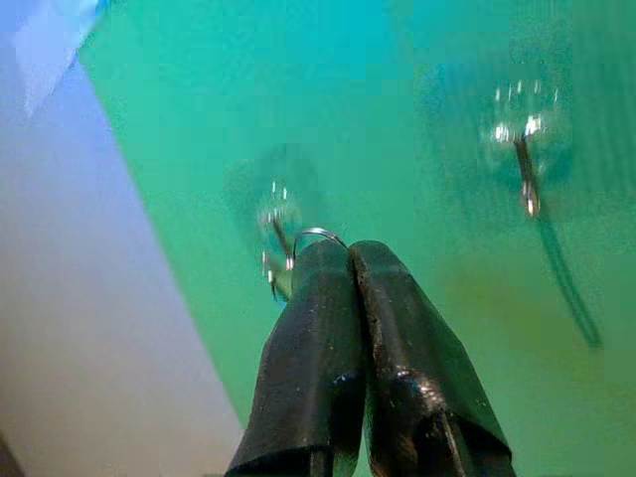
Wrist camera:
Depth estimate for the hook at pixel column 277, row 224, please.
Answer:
approximately 18.2 centimetres
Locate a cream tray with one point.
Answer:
cream tray not found
